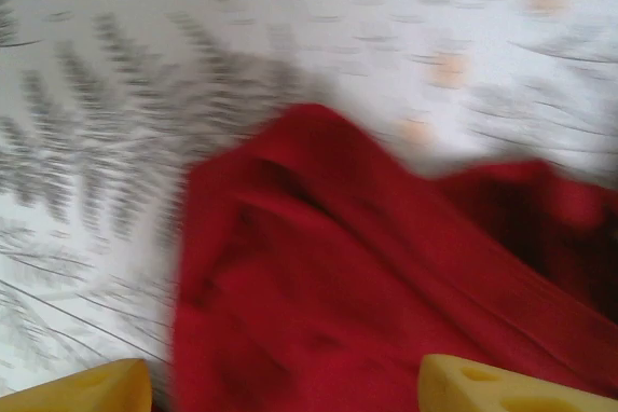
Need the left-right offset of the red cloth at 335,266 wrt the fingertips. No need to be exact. 1 inch to the right
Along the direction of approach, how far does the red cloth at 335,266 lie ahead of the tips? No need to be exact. About 4 inches
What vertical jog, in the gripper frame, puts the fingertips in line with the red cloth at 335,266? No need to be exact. 1 inch down
